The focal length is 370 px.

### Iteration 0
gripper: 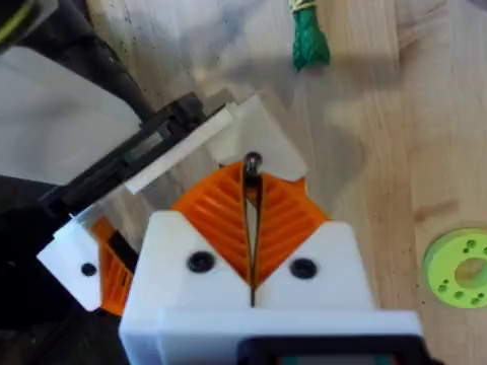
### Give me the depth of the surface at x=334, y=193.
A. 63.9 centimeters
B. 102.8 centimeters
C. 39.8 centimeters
C. 39.8 centimeters

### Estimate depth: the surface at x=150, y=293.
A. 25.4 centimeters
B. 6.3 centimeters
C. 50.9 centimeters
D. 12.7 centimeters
D. 12.7 centimeters

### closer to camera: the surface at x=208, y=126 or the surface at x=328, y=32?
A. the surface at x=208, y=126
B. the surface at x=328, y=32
A. the surface at x=208, y=126


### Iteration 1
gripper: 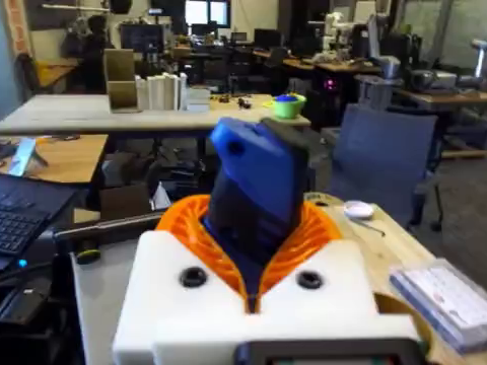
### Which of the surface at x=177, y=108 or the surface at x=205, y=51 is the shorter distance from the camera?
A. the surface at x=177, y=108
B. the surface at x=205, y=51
A. the surface at x=177, y=108

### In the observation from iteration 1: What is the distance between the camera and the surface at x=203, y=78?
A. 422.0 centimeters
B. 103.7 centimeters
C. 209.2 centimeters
A. 422.0 centimeters

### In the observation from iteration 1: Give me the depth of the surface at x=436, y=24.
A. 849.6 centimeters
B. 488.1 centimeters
B. 488.1 centimeters

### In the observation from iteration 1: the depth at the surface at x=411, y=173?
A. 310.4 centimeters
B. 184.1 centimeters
B. 184.1 centimeters

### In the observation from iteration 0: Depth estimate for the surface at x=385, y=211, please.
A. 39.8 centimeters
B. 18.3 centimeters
A. 39.8 centimeters

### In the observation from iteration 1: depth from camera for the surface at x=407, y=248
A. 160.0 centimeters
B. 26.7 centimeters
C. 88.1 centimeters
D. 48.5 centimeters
C. 88.1 centimeters

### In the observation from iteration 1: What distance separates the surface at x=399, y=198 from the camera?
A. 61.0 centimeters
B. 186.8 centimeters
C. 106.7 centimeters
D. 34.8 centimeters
B. 186.8 centimeters

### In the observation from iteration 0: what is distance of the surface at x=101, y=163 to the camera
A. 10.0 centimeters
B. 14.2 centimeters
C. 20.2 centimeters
C. 20.2 centimeters

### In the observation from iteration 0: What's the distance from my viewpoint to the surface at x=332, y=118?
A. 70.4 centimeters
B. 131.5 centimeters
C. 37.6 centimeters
C. 37.6 centimeters

